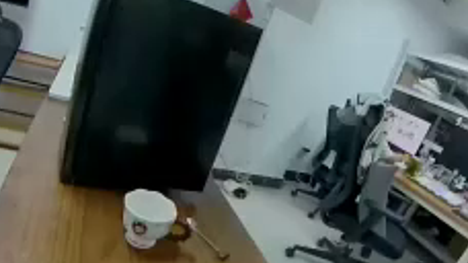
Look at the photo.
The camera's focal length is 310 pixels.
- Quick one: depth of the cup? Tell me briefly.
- The cup is at a depth of 56.5 cm.
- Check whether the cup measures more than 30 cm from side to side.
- No.
